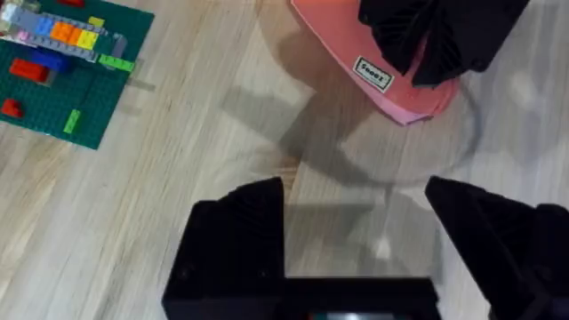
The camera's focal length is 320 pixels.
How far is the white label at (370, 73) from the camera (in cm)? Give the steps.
Actual span ~ 3.6 cm
Endpoints: (355, 64), (390, 86)
Apparent span = sqrt((390 - 355)**2 + (86 - 64)**2) = 41 px
Distance = focal length * actual span / apparent span = 320 * 3.6 / 41 = 28.1 cm
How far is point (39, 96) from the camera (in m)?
0.340
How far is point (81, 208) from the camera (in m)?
0.318
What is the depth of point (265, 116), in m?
0.326
